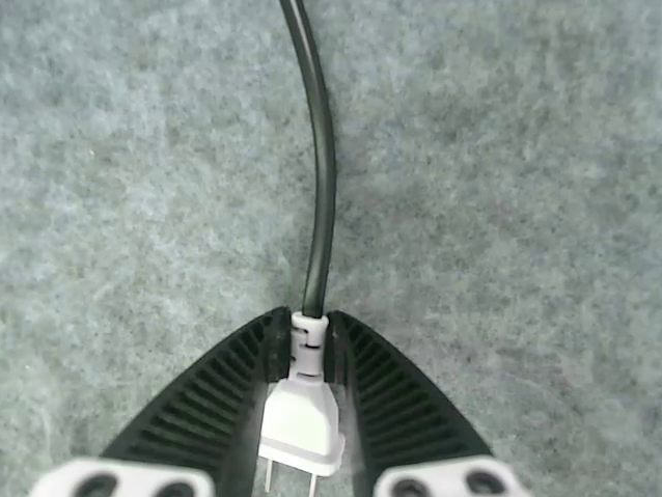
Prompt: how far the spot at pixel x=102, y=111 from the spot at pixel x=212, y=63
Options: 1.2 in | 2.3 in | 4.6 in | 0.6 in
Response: 1.2 in

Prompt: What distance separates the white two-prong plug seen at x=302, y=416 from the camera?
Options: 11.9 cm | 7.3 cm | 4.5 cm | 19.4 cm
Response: 11.9 cm

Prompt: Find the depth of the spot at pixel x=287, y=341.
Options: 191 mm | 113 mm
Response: 113 mm

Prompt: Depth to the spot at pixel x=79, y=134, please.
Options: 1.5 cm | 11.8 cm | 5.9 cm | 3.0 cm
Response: 11.8 cm

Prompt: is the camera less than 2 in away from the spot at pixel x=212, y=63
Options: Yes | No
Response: No

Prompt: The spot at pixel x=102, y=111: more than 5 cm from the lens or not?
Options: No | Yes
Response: Yes

